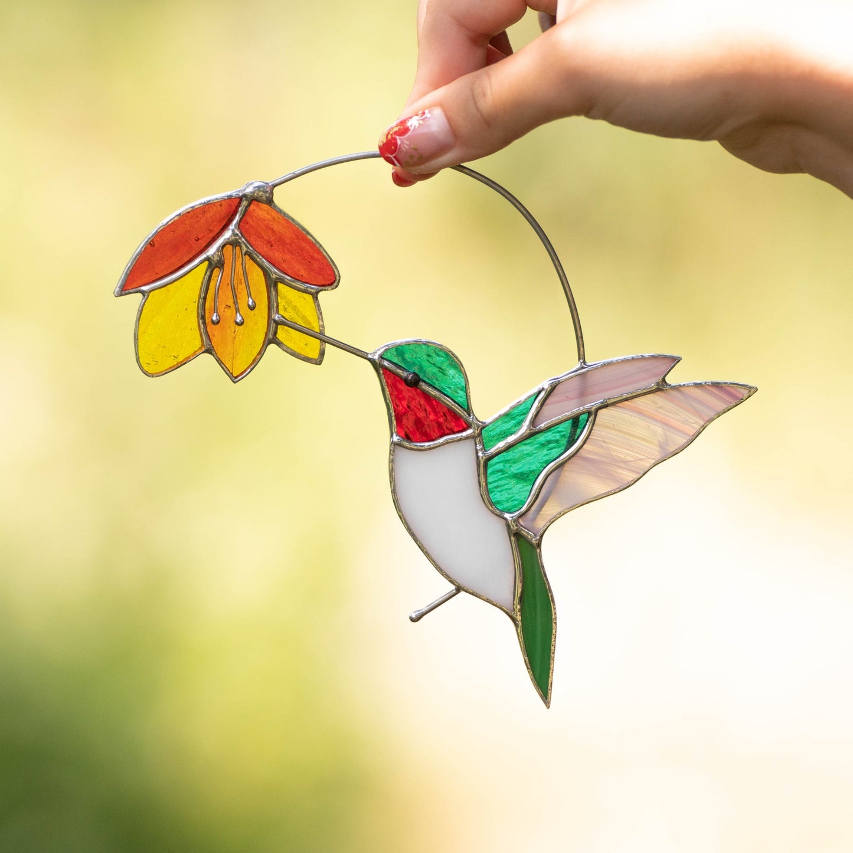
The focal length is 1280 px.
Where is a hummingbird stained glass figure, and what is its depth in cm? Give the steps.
Position in the image: (428, 402)
Edge pixels: (147, 239), (602, 494)
Apparent size = √((602 - 147)² + (494 - 239)²) = 522 px
Physical size ≈ 13.0 cm
Distance from the camera = focal length · physical size / apparent size = 1280 · 13.0 / 522 = 31.9 cm
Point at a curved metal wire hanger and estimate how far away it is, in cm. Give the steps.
Position in the image: (492, 187)
Edge pixels: (317, 161), (571, 287)
Apparent size = √((571 - 317)² + (287 - 161)²) = 284 px
Physical size ≈ 6.8 cm
Distance from the camera = focal length · physical size / apparent size = 1280 · 6.8 / 284 = 30.6 cm
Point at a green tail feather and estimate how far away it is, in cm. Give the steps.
Position in the image: (536, 617)
Edge pixels: (523, 536), (546, 705)
Apparent size = √((546 - 523)² + (705 - 536)²) = 171 px
Physical size ≈ 4.3 cm
Distance from the camera = focal length · physical size / apparent size = 1280 · 4.3 / 171 = 32.2 cm
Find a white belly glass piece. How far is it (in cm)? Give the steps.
Position in the image: (454, 519)
Edge pixels: (404, 447), (509, 611)
Apparent size = √((509 - 404)² + (611 - 447)²) = 195 px
Physical size ≈ 4.9 cm
Distance from the camera = focal length · physical size / apparent size = 1280 · 4.9 / 195 = 32.2 cm
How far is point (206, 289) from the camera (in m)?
0.319
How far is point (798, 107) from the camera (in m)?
0.290
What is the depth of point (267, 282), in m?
0.320
